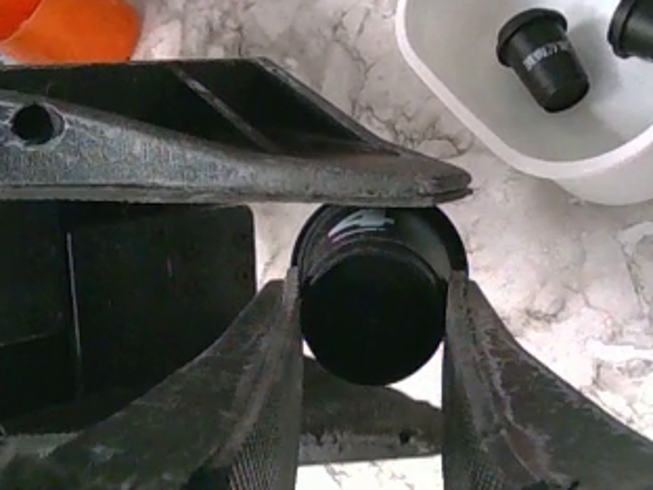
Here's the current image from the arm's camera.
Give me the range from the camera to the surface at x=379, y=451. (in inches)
It's roughly 6.3 in from the lens.

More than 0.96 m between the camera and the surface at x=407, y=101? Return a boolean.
false

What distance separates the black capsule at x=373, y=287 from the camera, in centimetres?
I'd estimate 13.9 cm.

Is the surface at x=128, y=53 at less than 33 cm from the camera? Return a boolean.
false

